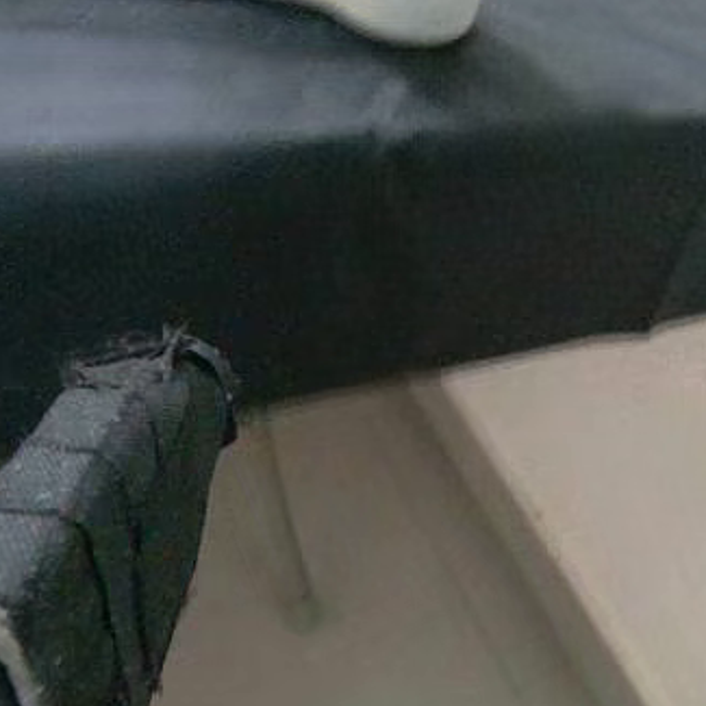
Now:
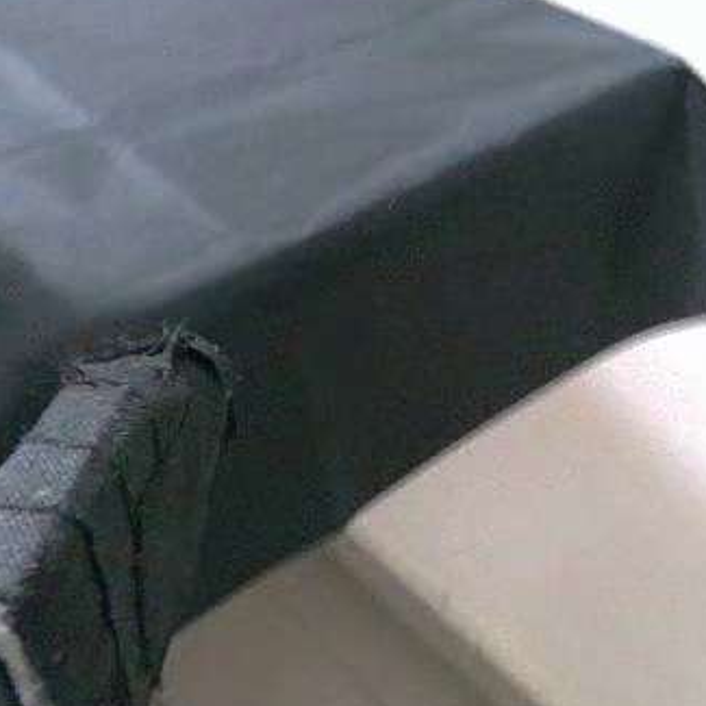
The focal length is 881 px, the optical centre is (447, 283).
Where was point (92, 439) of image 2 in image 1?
on the gripper
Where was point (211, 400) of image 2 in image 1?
on the gripper
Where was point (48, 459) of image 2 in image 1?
on the gripper
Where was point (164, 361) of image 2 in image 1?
on the gripper
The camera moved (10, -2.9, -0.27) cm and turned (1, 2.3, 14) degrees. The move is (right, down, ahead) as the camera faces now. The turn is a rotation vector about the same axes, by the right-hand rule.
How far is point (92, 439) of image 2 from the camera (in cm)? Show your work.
Match in image 1: it moves with the camera, so can't triangulate
Estimated depth ≈ 7.4 cm
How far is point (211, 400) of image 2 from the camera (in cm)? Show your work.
Match in image 1: it moves with the camera, so can't triangulate
Estimated depth ≈ 9.6 cm
